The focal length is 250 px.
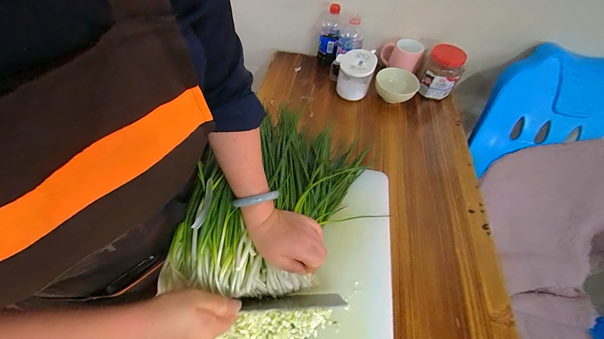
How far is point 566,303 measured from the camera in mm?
805

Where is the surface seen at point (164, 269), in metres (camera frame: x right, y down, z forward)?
(-0.203, 0.148, 0.377)

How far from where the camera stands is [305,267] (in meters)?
0.39

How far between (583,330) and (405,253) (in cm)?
75.7

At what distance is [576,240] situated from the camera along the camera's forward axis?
0.81 meters

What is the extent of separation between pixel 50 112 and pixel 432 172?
65.4 cm

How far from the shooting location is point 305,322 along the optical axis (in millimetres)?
385

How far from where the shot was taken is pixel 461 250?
0.51 meters

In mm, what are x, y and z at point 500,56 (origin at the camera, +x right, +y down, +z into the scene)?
(660, -377, 845)

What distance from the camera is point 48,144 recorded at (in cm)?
13.7

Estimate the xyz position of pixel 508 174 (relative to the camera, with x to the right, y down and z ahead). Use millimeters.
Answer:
(719, 18, 886)

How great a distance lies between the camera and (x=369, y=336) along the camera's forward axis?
38.8 cm

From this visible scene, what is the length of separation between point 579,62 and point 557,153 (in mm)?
273

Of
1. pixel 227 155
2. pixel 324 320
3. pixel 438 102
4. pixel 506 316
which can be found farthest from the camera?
pixel 438 102

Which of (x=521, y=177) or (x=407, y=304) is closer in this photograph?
(x=407, y=304)

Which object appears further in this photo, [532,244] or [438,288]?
[532,244]

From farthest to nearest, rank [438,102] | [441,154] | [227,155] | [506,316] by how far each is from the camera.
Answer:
[438,102]
[441,154]
[506,316]
[227,155]

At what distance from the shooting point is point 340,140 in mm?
647

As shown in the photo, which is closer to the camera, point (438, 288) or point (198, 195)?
point (198, 195)

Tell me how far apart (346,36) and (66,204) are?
0.74 meters

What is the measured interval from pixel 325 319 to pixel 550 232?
90.5 centimetres

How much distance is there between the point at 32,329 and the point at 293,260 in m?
0.27

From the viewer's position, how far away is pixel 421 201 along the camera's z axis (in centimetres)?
56.4
